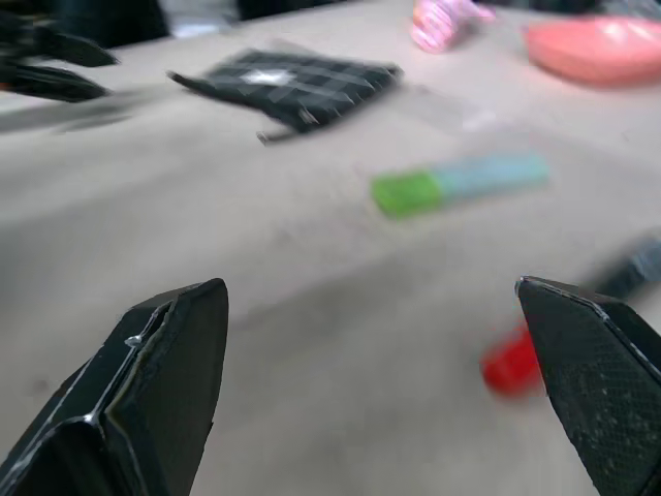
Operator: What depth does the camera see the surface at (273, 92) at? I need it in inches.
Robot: 14.3 in.
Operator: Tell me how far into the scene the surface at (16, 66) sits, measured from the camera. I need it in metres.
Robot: 0.332 m.
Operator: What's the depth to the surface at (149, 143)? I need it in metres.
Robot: 0.342 m.
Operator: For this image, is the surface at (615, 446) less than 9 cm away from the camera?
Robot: Yep.
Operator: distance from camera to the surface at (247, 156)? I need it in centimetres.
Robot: 30.8 cm.
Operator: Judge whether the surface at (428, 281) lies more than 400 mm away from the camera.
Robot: Nope.
